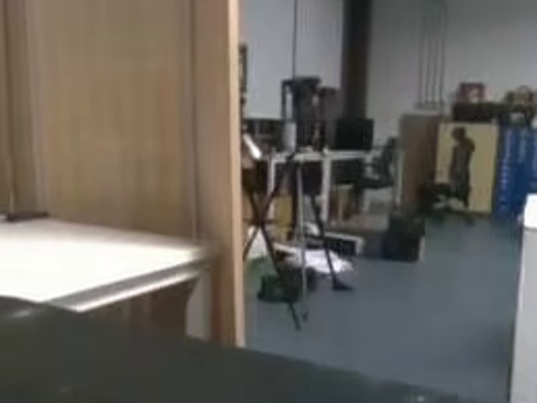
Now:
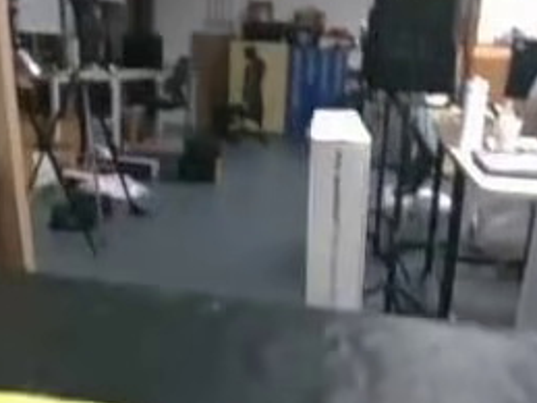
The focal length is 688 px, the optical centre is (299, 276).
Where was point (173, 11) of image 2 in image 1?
[385, 95]
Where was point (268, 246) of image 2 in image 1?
[471, 329]
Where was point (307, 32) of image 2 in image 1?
[520, 112]
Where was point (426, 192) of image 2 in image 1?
out of view
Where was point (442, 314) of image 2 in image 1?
out of view
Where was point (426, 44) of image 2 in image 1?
out of view
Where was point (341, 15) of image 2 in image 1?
out of view
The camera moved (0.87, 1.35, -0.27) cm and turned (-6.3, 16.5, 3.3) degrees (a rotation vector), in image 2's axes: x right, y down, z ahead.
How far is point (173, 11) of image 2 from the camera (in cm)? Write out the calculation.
In image 1: (385, 95)
Lens distortion: small
Without the rotation = (385, 95) rotated by (6.3, -16.5, -3.3) degrees = (171, 10)
Shift in x = 171 - 173 = -2 px, too small to triangulate
Depth: about 752.3 cm
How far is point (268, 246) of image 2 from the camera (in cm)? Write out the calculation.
In image 1: (471, 329)
Lens distortion: small
Without the rotation = (471, 329) rotated by (6.3, -16.5, -3.3) degrees = (270, 248)
Shift in x = 270 - 268 = 2 px, too small to triangulate
Depth: about 369.6 cm
